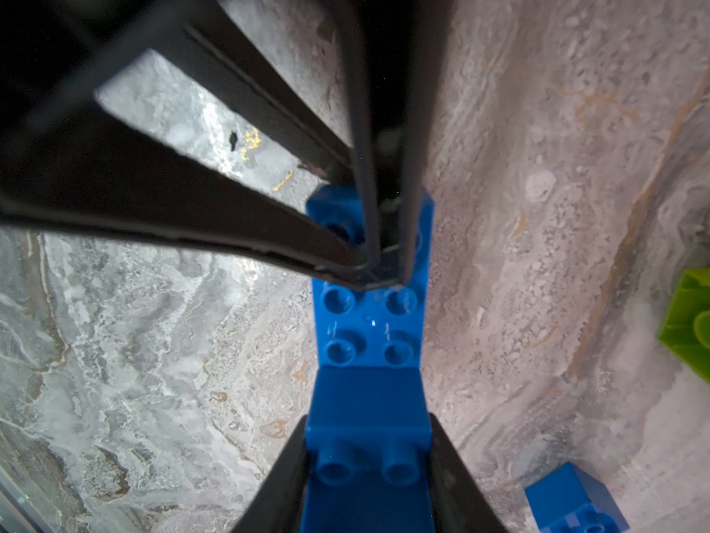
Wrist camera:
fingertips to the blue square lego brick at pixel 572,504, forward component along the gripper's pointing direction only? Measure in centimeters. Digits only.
2.2
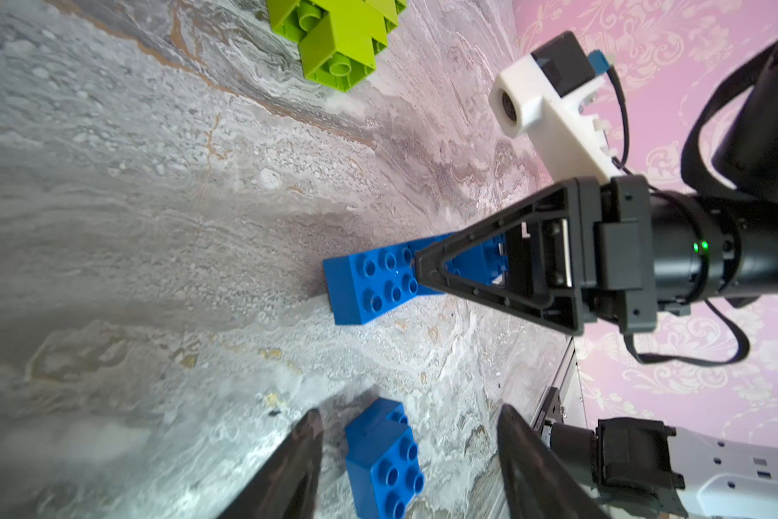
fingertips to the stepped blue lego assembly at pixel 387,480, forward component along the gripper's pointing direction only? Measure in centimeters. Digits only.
1.7
